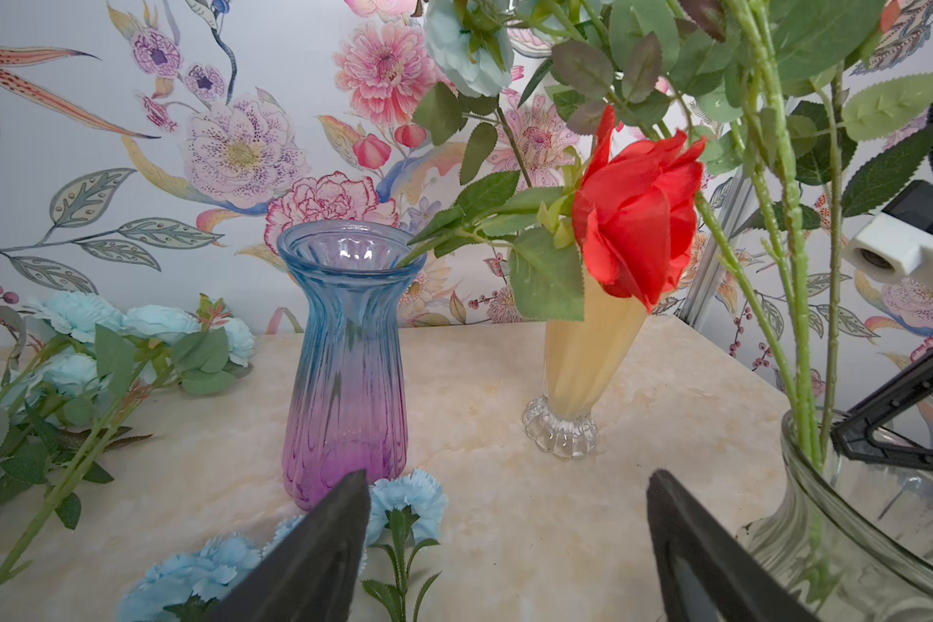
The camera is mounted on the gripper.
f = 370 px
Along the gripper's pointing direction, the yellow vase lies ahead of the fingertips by 233 millimeters.
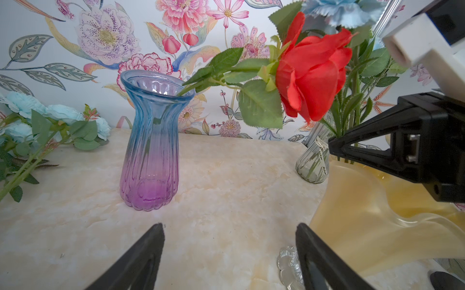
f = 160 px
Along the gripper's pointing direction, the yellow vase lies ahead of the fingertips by 43 millimeters.
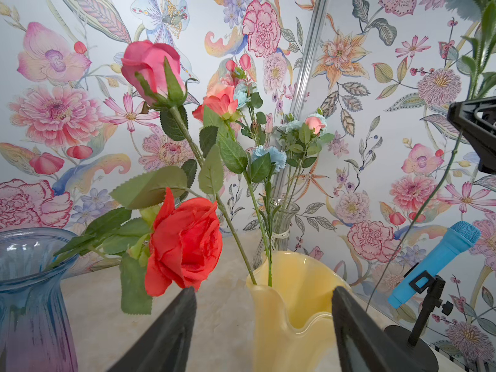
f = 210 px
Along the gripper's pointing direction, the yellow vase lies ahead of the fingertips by 61 millimeters.
